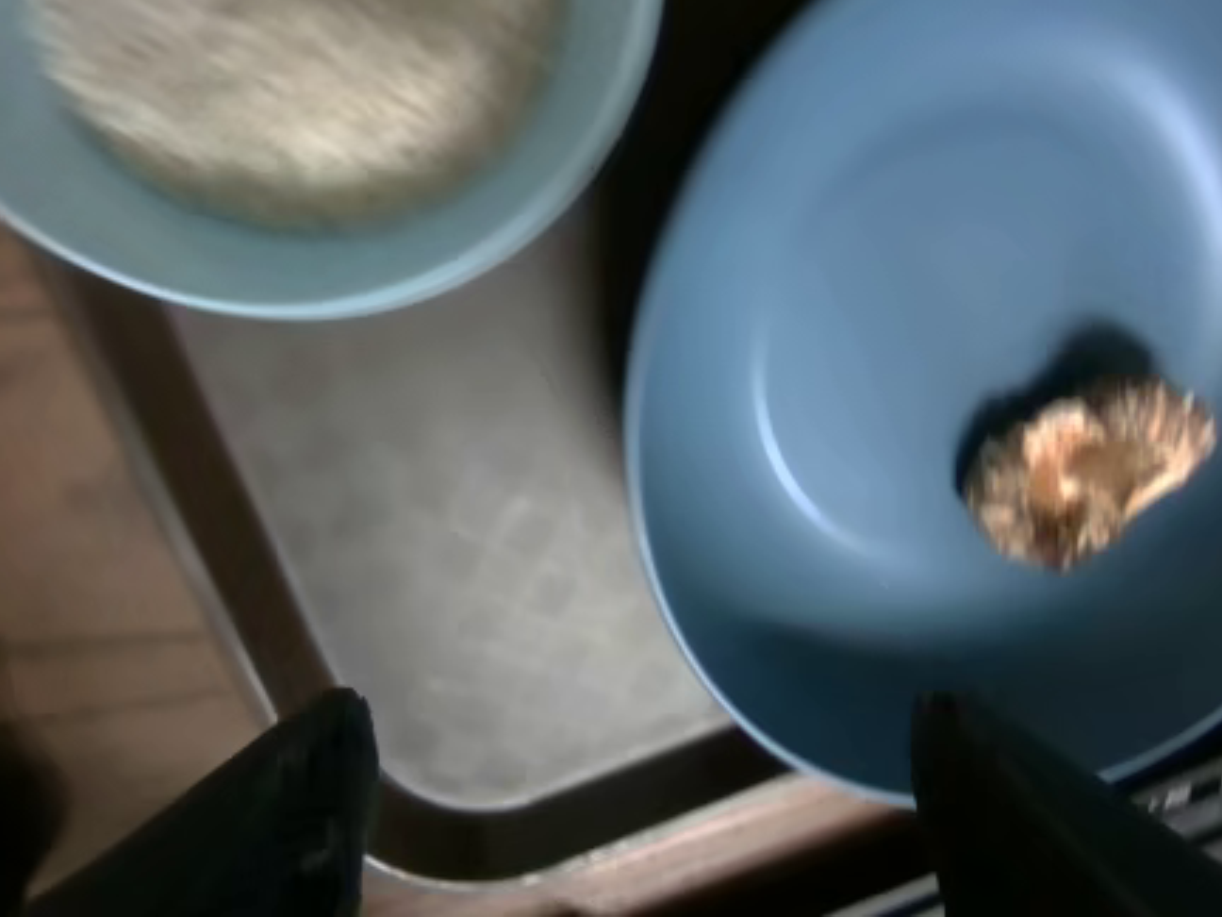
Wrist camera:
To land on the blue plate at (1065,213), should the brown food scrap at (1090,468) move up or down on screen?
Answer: up
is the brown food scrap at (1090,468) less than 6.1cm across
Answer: yes
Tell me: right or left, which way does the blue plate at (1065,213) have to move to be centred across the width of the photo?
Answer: left
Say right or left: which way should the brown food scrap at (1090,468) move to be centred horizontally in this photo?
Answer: left
